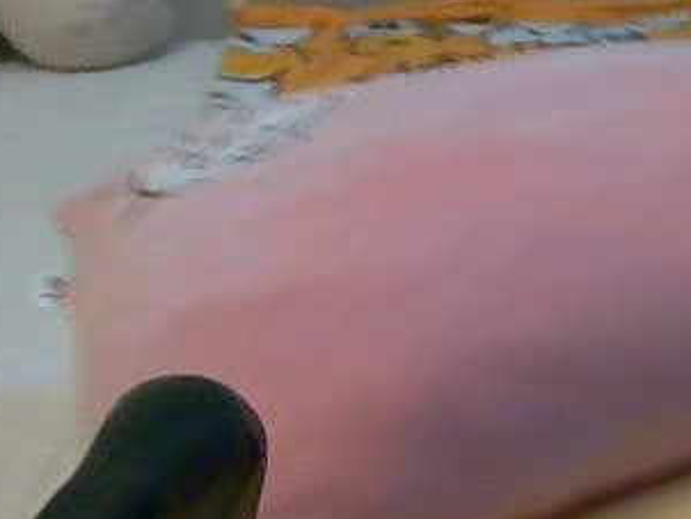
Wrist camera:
The actual distance between the point at column 81, row 339 and the point at column 685, row 227 is close to 18.0 cm.
The actual distance between the point at column 557, row 312 and the point at column 639, row 163 is close to 6.6 cm.
The actual distance between the point at column 275, row 366 and the point at column 545, row 385 is close to 7.3 cm.
Looking through the camera, the point at column 81, row 339 is about 28.2 cm away.
Looking through the camera, the point at column 547, row 517 is about 29.8 cm away.
The distance between the lens and the point at column 275, row 366 is 24.8 cm.
The camera depth at the point at column 545, row 385 is 25.1 cm.
The point at column 639, row 163 appears at a camera distance of 28.8 cm.
